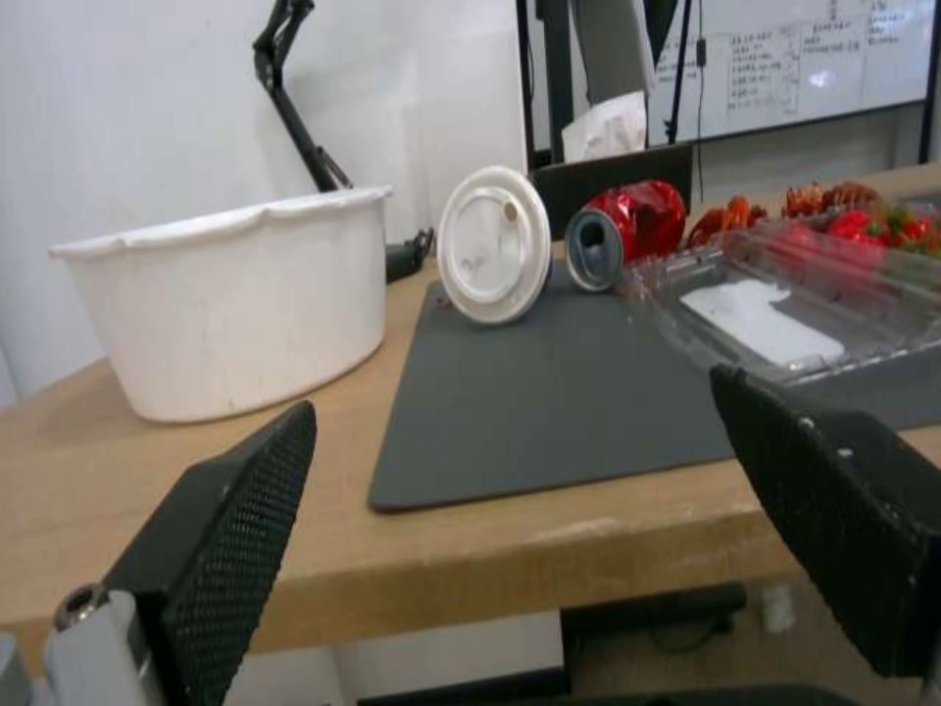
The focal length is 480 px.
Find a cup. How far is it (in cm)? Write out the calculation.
Location: (493, 246)
Endpoints: (436, 245), (550, 245)
Size in the image = 550 - 436 = 114 px
True size ~ 8.9 cm
Depth = focal length * true size / size in the image = 480 * 8.9 / 114 = 37.5 cm
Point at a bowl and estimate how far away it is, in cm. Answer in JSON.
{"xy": [235, 295], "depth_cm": 27.9}
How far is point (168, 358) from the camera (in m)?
0.288
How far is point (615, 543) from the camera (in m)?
0.166
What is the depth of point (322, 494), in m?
0.213
